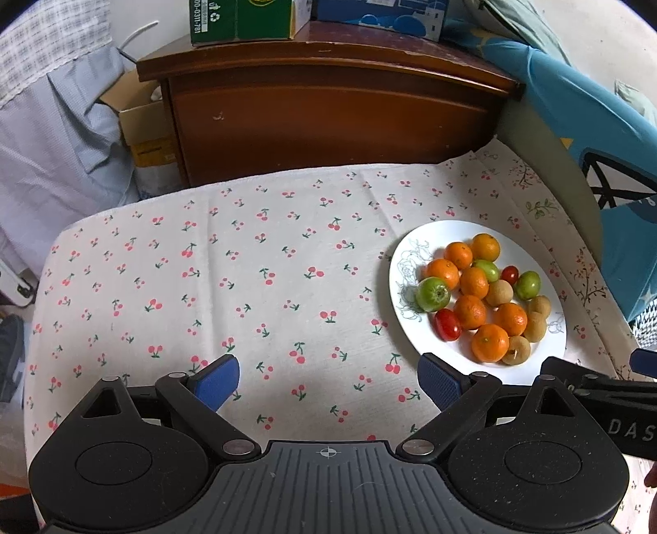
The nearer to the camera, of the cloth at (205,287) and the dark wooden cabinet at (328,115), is the cloth.
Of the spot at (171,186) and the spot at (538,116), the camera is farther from the spot at (171,186).
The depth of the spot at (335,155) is 40 centimetres.
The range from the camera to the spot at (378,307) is 27 centimetres.
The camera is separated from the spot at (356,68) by 29 centimetres.
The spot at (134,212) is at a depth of 31 centimetres.
